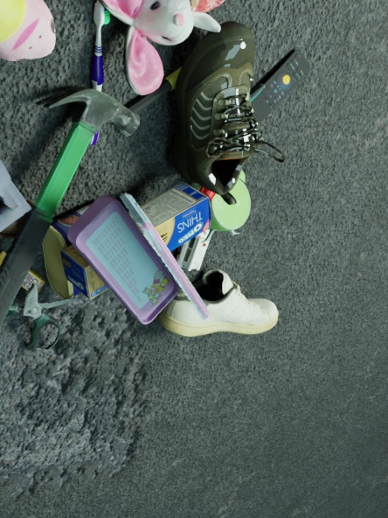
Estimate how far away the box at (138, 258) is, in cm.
96.2
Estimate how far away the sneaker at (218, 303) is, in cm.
131.8
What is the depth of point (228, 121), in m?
0.972
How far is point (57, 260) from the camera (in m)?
1.040
